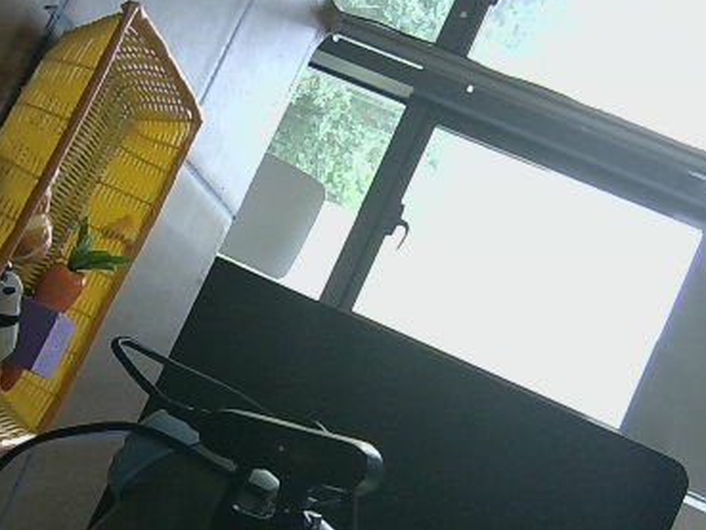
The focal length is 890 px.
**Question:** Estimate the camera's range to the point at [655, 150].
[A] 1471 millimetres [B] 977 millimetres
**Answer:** A

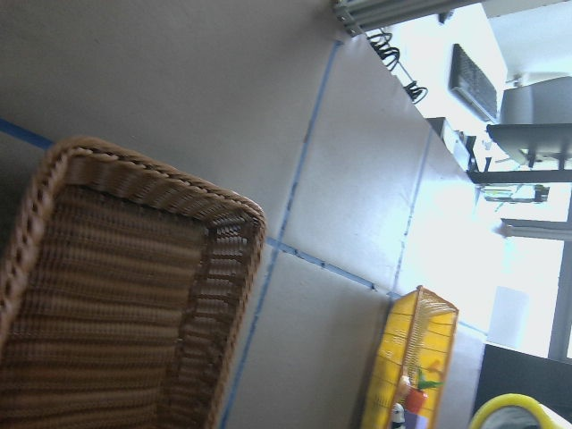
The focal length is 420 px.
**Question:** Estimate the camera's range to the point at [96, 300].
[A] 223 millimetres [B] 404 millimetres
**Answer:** B

